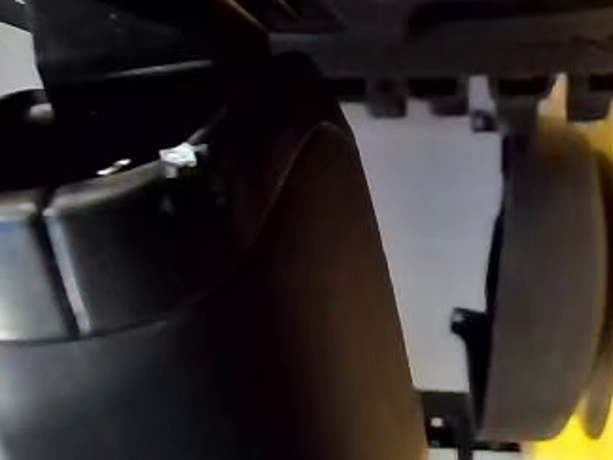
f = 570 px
I want to know how far the point at (x=557, y=57) is from the point at (x=593, y=91). In centimeters, please.
=> 2.1
So how far is the point at (x=322, y=55) from the point at (x=407, y=40) (centimeters)?
=> 1.4
What distance is the point at (x=593, y=112) from the camera at (centimeters)?
=> 9.8
